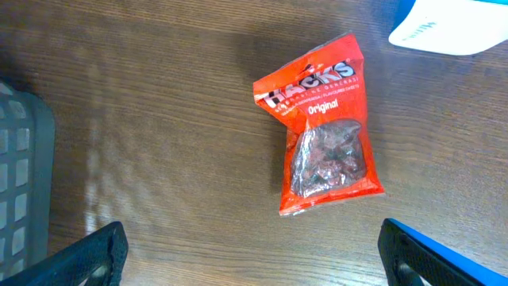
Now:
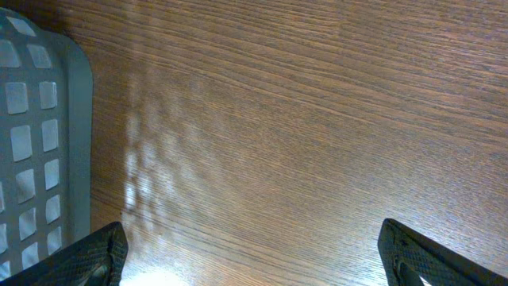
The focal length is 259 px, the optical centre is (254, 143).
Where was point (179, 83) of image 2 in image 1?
[133, 123]
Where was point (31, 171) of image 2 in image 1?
[5, 203]
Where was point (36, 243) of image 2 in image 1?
[2, 273]
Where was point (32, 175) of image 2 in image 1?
[6, 208]
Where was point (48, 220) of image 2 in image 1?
[14, 252]
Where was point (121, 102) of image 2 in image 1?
[82, 142]
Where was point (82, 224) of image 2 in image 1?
[40, 260]
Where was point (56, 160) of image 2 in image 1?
[25, 195]
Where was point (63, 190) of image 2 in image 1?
[28, 222]
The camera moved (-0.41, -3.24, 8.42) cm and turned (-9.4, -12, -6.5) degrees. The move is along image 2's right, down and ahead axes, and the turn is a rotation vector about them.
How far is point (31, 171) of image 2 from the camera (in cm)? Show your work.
Same point in image 1: (5, 203)
Lens distortion: small
With the camera's turn undone = (5, 203) rotated by (9.4, 12, 6.5) degrees = (93, 133)
Parallax in x = 93 - 31 = 62 px
Pixels from centre = 93 - 254 = -161 px
Depth = (focal length * move right - pixels from centre * move ahead) / parallax = (259 * (-0.41) - (-161) * 8.42) / 62 = (-106.19 - (-1355.62)) / 62 = 1249.43 / 62 = 20.2 cm
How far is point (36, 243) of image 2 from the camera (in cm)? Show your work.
Same point in image 1: (2, 273)
Lens distortion: small
With the camera's turn undone = (2, 273) rotated by (9.4, 12, 6.5) degrees = (92, 188)
Parallax in x = 92 - 36 = 56 px
Pixels from centre = 92 - 254 = -162 px
Depth = (focal length * move right - pixels from centre * move ahead) / parallax = (259 * (-0.41) - (-162) * 8.42) / 56 = (-106.19 - (-1364.04)) / 56 = 1257.85 / 56 = 22.5 cm
